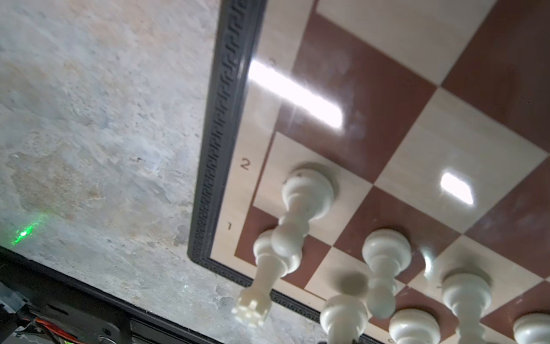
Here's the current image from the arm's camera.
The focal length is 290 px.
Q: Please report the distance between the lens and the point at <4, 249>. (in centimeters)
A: 23.3 centimeters or so.
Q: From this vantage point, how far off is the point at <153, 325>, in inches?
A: Estimated at 9.2 inches.
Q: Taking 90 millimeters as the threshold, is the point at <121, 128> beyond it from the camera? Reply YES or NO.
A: YES.
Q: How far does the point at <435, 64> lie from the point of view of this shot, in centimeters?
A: I'd estimate 5.9 centimeters.
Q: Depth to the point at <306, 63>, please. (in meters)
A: It's about 0.071 meters away.
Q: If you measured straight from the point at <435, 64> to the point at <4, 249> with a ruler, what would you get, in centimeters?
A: 28.0 centimeters
